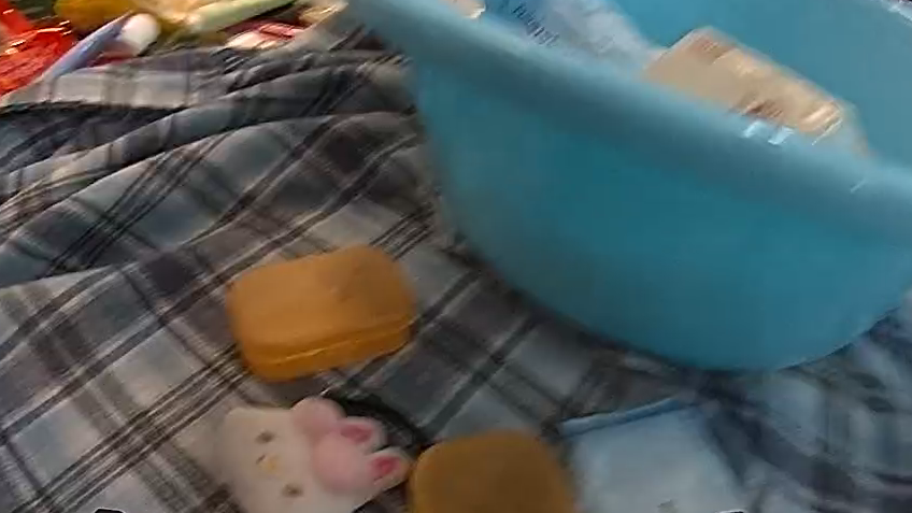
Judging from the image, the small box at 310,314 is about 0.062 m long.
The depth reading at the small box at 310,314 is 0.216 m.
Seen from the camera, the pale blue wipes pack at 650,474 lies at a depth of 0.178 m.
